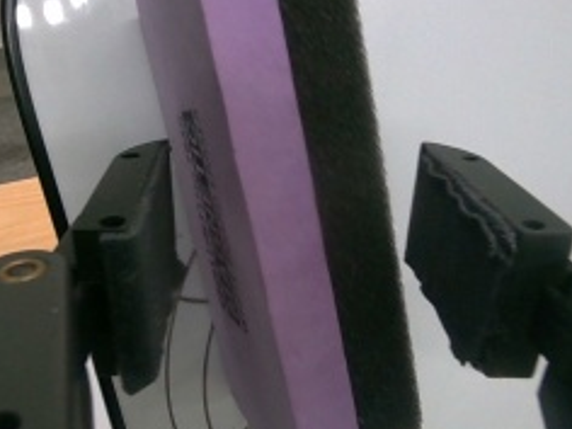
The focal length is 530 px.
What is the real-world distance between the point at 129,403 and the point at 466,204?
95mm

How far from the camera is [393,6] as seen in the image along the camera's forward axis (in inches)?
5.82

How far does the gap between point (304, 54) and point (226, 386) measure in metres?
0.09

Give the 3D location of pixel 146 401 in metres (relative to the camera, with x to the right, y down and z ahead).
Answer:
(-0.036, 0.048, 0.133)

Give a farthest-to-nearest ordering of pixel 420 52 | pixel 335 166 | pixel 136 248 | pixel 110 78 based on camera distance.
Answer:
pixel 420 52, pixel 110 78, pixel 335 166, pixel 136 248

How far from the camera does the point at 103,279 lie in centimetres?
7.9

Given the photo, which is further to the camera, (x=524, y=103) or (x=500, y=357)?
(x=524, y=103)

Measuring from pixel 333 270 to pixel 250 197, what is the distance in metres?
0.02

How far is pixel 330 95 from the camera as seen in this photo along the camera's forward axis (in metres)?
0.10

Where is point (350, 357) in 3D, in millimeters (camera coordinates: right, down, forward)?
(13, 28, 104)

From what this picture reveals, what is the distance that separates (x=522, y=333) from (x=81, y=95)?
0.10 metres

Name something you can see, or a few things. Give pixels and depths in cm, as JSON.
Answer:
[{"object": "eraser", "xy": [282, 185], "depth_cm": 9.6}]

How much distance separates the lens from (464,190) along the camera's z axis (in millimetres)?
95

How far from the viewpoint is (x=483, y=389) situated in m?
0.18

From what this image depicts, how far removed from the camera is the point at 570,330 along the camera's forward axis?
77mm

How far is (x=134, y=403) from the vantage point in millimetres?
132

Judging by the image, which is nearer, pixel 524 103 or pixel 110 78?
pixel 110 78

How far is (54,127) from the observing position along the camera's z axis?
0.12 meters
